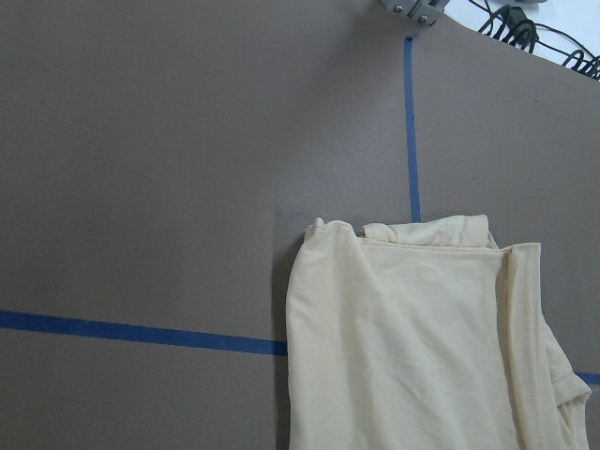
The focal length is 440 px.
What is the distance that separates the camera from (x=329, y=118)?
398mm

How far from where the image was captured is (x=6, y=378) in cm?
24.6

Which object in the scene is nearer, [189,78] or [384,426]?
[384,426]

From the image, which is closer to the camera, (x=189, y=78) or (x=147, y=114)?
(x=147, y=114)

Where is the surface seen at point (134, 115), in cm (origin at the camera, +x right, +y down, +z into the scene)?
(-12.6, -8.5, 33.0)

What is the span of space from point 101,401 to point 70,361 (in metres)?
0.03

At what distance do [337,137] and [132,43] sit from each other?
0.613 feet

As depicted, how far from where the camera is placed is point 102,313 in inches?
10.86

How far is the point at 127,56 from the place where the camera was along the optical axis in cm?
34.5

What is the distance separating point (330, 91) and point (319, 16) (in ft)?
0.30

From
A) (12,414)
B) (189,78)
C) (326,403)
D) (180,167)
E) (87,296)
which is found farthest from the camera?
(189,78)

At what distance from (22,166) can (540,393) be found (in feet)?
1.41

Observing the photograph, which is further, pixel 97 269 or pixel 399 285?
pixel 399 285

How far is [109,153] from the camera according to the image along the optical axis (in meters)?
0.31

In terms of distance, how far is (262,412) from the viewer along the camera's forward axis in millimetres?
290

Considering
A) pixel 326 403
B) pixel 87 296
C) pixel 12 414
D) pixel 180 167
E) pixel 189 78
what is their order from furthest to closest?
pixel 189 78 → pixel 180 167 → pixel 326 403 → pixel 87 296 → pixel 12 414

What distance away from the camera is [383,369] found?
318 mm

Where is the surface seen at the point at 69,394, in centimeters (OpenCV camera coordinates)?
(-13.5, 9.8, 25.5)

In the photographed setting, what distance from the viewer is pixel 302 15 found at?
1.413ft

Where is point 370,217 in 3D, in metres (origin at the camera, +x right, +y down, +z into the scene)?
(0.061, -0.008, 0.380)

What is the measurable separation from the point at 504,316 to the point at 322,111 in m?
0.24

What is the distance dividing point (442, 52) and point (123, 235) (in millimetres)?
395

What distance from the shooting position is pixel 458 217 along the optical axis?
1.307ft
